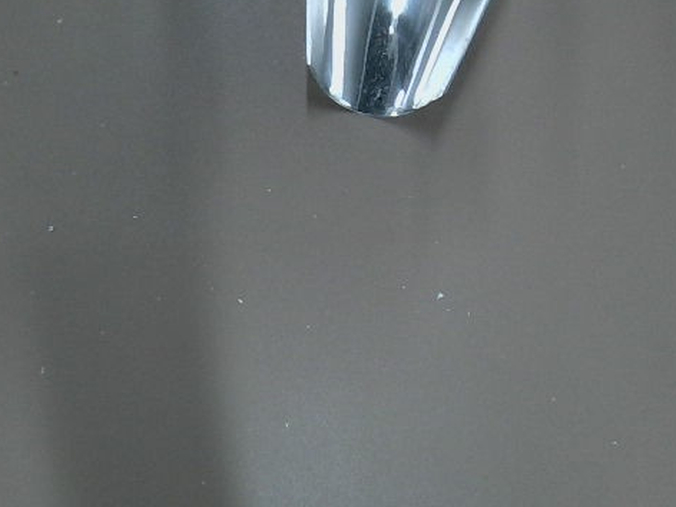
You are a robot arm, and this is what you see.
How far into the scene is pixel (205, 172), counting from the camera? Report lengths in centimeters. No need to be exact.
roughly 34 cm
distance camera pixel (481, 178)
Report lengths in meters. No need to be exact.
roughly 0.35 m
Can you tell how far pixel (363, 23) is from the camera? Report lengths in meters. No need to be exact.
roughly 0.32 m
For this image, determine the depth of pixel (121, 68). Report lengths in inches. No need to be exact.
roughly 13 in
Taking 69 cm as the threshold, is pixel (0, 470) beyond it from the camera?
no
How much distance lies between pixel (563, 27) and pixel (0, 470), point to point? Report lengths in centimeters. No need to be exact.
roughly 37 cm
